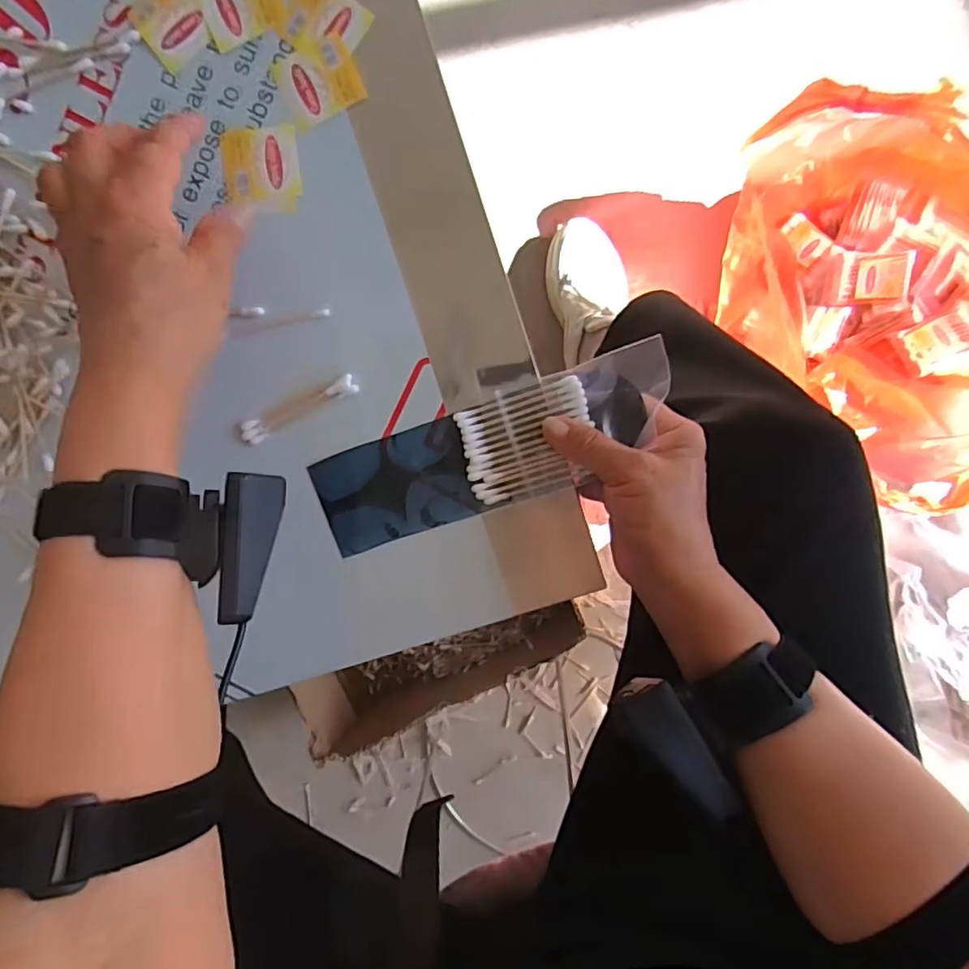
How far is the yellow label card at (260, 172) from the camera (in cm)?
33.4
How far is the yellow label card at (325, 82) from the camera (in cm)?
32.9
